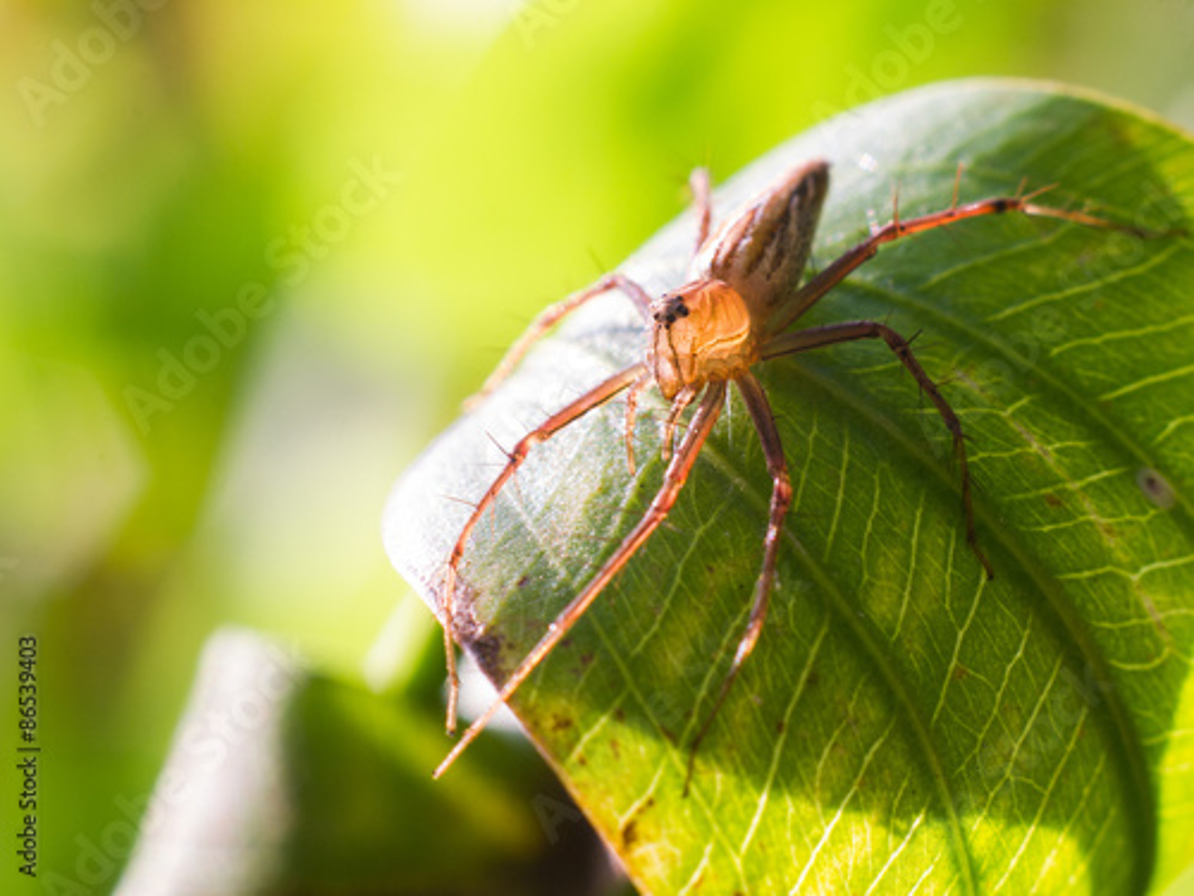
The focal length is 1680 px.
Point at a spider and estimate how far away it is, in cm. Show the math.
Location: (708, 366)
Edge pixels: (435, 772), (961, 170)
Size in the image = √((961 − 435)² + (772 − 170)²) = 799 px
Real size ≈ 2.6 cm
Distance from the camera = focal length × real size ÷ size in the image = 1680 × 2.6 ÷ 799 = 5.5 cm
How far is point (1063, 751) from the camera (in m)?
0.043
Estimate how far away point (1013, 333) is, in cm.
4.7
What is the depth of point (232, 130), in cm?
7.9
